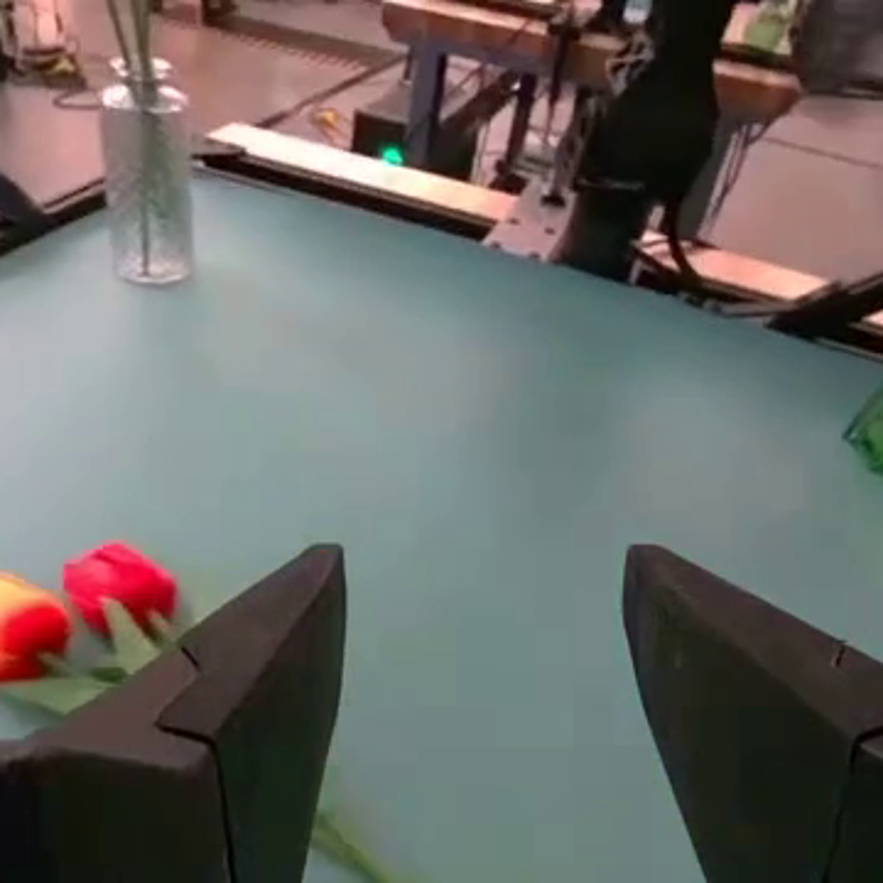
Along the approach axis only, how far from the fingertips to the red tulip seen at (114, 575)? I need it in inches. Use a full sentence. Measured along the approach axis, the fingertips are short of the red tulip seen at (114, 575) by 6.8 in.
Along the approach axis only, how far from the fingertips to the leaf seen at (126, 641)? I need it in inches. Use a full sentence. Measured along the approach axis, the fingertips are short of the leaf seen at (126, 641) by 5.8 in.
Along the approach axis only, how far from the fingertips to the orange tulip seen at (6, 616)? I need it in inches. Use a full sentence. Measured along the approach axis, the fingertips are short of the orange tulip seen at (6, 616) by 5.7 in.
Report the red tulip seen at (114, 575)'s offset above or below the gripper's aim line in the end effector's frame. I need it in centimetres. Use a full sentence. The gripper's vertical error to the red tulip seen at (114, 575), expressed in its own frame, is 9.5 cm down.
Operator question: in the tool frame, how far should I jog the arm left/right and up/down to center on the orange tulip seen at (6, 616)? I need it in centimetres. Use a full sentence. In the gripper's frame, pointing the fingers straight at the orange tulip seen at (6, 616) calls for a shift of 15.7 cm left and 9.5 cm down.
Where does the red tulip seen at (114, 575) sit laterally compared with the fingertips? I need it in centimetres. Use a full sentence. Seen from the wrist camera, the red tulip seen at (114, 575) is offset from the fingertips by 12.9 cm left.
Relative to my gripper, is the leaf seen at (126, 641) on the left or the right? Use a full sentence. Aligning the TCP with the leaf seen at (126, 641) requires a shift to the left.
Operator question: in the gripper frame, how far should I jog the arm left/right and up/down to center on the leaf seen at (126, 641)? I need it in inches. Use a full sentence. The alignment correction needed for the leaf seen at (126, 641) in the end effector's frame is 4.6 in left and 4.2 in down.
